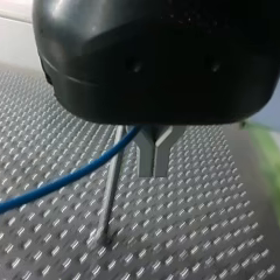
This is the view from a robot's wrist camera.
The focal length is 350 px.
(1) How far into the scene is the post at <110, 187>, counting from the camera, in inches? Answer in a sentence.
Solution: The range from the camera to the post at <110, 187> is 9.8 in.
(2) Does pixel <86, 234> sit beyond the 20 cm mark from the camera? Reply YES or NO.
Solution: YES
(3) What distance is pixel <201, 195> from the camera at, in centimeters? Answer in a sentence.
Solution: Seen from the camera, pixel <201, 195> lies at a depth of 36.5 cm.
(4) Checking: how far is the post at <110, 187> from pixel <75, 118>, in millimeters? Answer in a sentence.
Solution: Measured point to point, the post at <110, 187> and pixel <75, 118> are 265 mm apart.
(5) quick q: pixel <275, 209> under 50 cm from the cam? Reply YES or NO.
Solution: YES
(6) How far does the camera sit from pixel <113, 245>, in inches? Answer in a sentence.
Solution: Pixel <113, 245> appears at a camera distance of 10.3 in.
